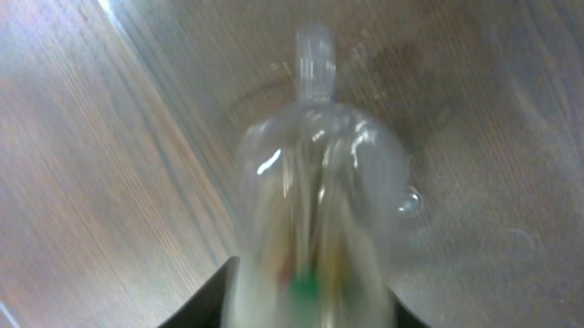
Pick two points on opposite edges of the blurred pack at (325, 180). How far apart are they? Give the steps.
Real size ≈ 7.6 cm
Edge pixels: (237, 173), (406, 188)
Size in pixels = √((406 - 237)² + (188 - 173)²) = 170 px
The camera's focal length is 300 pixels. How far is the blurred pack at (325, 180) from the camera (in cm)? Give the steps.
Depth = focal length × real size / size in pixels = 300 × 7.6 / 170 = 13.4 cm
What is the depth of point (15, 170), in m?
0.18
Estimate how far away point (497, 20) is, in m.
0.10
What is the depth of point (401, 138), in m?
0.12
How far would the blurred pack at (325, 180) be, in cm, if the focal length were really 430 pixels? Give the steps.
Depth = focal length × real size / size in pixels = 430 × 7.6 / 170 = 19.2 cm
